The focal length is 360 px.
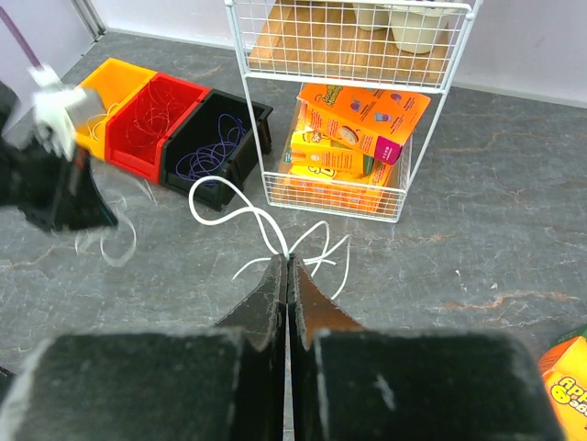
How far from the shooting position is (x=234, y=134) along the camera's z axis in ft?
2.071

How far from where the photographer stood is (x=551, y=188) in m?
0.539

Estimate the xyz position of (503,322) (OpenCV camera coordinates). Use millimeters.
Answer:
(267, 128, 446)

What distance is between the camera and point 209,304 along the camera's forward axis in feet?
1.611

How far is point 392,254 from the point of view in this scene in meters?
0.506

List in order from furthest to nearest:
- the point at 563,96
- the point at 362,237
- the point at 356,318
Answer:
the point at 563,96, the point at 362,237, the point at 356,318

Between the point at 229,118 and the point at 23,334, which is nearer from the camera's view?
the point at 23,334

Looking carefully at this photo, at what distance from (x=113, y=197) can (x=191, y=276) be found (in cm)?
21.5

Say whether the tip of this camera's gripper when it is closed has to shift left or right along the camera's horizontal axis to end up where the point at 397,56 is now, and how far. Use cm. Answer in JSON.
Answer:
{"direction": "right", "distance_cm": 9.8}

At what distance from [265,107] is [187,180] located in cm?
16.7

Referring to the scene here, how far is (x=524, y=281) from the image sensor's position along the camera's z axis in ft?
1.543

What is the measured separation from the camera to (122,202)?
594 mm

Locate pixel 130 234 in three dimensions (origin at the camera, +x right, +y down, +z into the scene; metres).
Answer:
(-0.253, 0.021, 0.561)

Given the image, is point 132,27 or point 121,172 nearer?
point 121,172

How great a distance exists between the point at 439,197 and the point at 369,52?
290 mm

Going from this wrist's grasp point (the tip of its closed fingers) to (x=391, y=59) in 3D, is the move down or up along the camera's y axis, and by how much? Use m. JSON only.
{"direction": "up", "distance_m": 0.171}

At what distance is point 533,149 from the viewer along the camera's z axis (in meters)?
0.580

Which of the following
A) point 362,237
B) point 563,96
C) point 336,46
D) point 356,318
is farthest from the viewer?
point 563,96

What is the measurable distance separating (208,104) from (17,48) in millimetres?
486

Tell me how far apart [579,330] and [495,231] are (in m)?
0.163

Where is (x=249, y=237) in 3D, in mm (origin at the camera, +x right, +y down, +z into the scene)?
(-64, 25, 539)

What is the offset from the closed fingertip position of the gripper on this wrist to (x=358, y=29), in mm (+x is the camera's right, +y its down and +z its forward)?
(69, -211, 211)

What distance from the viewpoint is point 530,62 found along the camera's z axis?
61.4 centimetres

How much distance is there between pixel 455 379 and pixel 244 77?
36.4cm

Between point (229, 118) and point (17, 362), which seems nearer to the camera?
point (17, 362)

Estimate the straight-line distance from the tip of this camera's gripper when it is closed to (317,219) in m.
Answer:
0.399

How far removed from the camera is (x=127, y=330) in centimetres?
48.2
